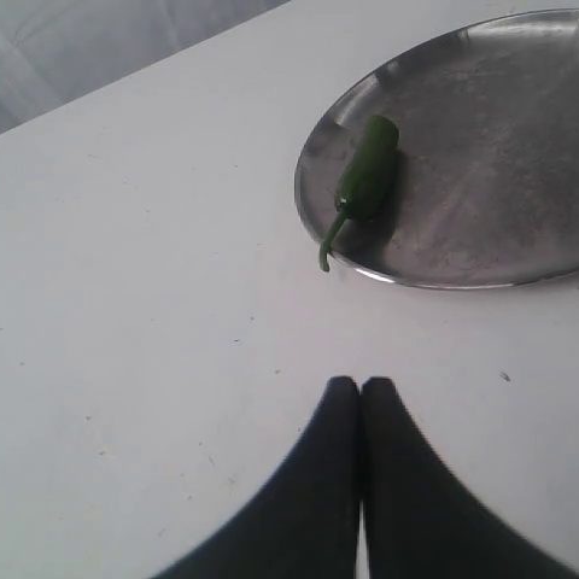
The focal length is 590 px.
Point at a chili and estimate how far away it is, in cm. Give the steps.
Pixel: (364, 181)
Opposite edges: (337, 186), (379, 206)
Span in the image = sqrt((379 - 337)**2 + (206 - 186)**2) = 47 px
Real span ~ 2.6 cm
Depth = focal length * real span / span in the image = 590 * 2.6 / 47 = 32.6 cm
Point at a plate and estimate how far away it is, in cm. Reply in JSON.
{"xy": [545, 158], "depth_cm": 32.5}
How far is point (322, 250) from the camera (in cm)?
31.0
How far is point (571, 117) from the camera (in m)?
0.344
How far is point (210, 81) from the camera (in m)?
0.568
